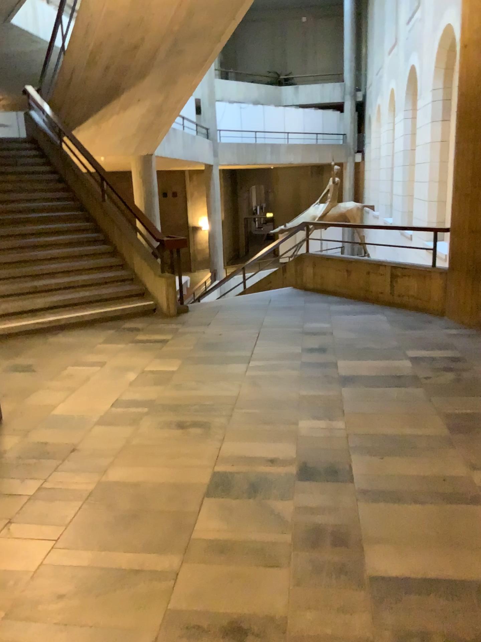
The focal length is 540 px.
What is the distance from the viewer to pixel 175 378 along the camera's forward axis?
4344 mm

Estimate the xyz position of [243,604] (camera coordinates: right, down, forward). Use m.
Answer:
(0.01, 1.08, 2.00)

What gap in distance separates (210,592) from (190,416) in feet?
5.35

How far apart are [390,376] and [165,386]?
1760 millimetres

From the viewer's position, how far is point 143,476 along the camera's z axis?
2.91 m

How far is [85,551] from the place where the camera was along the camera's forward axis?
7.64 ft

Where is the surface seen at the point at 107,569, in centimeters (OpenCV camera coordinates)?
(-55, 106, 222)

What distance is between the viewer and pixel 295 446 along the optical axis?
3166mm

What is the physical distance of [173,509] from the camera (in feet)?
8.58

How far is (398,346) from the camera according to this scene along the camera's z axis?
490 cm

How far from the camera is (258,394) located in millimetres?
3973

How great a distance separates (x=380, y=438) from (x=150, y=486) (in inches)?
54.2

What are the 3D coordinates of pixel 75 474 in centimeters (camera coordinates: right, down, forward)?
(-91, 88, 296)

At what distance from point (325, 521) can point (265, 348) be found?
2.61 metres

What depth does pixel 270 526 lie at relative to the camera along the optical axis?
2449 millimetres

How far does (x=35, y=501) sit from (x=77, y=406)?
3.97 ft

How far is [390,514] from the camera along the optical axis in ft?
8.18

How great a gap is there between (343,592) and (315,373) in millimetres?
2354

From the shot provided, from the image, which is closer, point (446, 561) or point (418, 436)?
point (446, 561)
